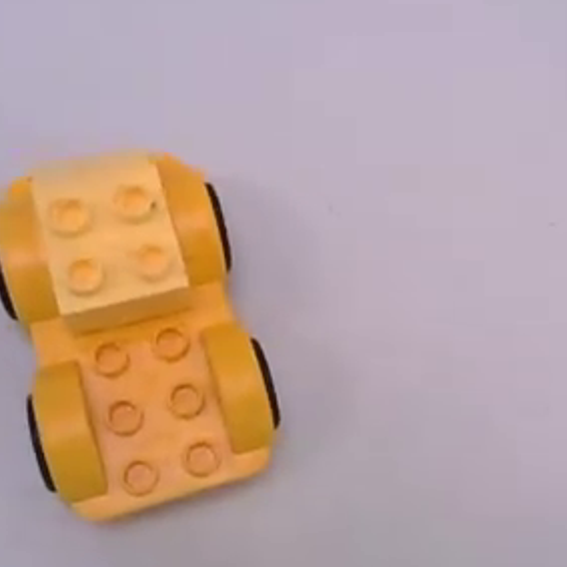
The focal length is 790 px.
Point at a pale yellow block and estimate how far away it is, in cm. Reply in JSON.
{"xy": [115, 255], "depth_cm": 19.1}
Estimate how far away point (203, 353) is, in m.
0.209
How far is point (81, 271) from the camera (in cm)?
18.8
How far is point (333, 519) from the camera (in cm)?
22.5
